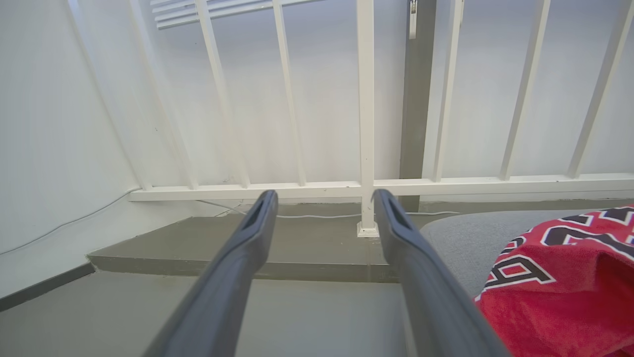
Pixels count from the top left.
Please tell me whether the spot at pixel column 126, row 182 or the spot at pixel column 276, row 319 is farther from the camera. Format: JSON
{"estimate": "spot at pixel column 126, row 182"}
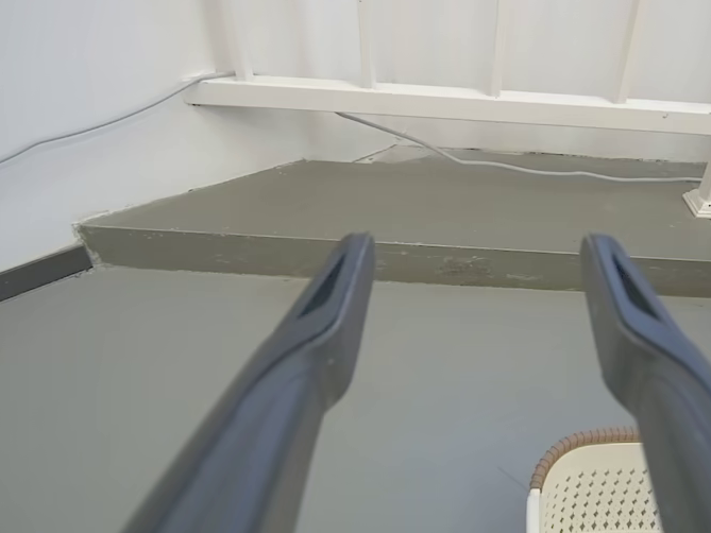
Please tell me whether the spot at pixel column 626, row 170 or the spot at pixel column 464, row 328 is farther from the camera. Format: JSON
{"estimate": "spot at pixel column 626, row 170"}
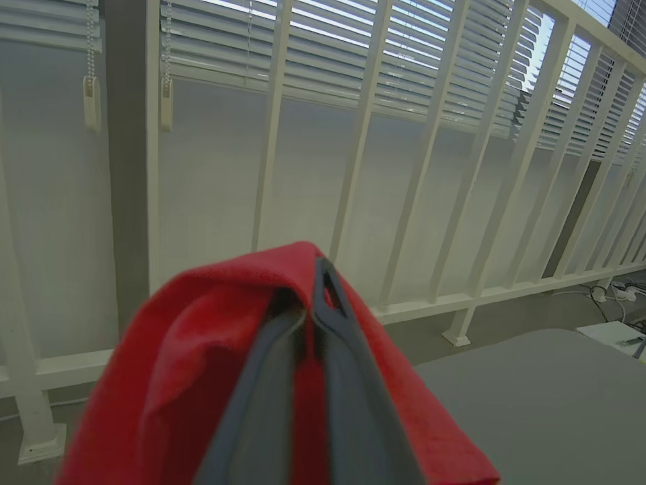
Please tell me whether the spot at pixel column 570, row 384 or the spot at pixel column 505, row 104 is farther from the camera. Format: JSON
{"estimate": "spot at pixel column 505, row 104"}
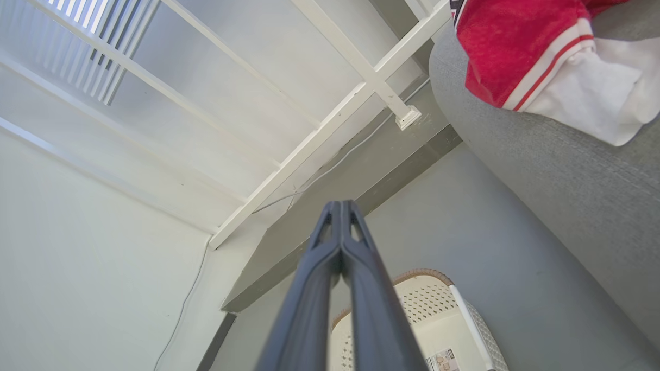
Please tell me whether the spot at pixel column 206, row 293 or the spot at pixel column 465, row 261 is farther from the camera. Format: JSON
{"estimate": "spot at pixel column 206, row 293"}
